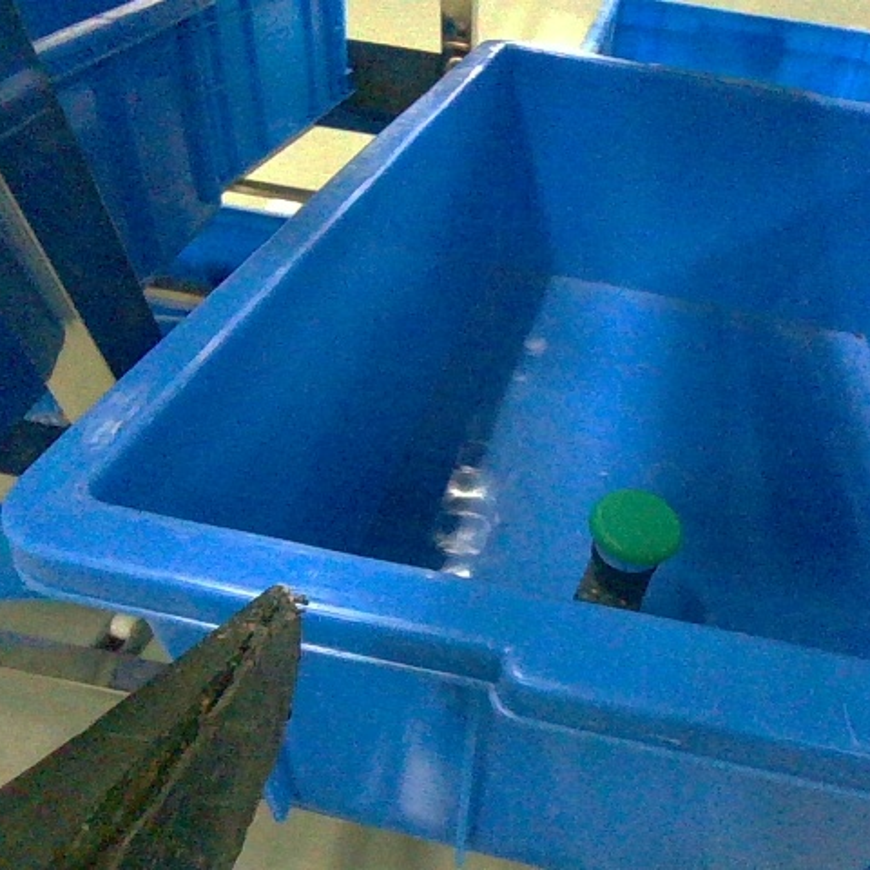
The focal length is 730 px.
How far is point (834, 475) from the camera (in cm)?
46.7
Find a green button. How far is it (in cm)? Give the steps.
Position in the image: (637, 530)
Endpoints: (589, 528), (680, 528)
Size in pixels = 680 - 589 = 91 px
Physical size ≈ 3.7 cm
Distance from the camera = focal length × physical size / size in pixels = 730 × 3.7 / 91 = 29.7 cm
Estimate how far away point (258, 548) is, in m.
0.15
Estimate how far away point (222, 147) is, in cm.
62.7
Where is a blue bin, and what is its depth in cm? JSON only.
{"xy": [560, 298], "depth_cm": 58.5}
